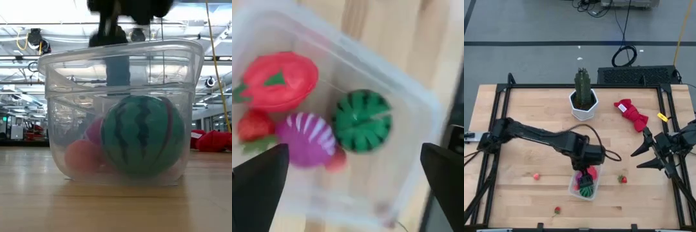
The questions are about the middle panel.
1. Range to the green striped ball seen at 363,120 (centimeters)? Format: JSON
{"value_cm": 19}
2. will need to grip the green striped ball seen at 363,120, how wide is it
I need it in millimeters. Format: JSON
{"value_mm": 57}
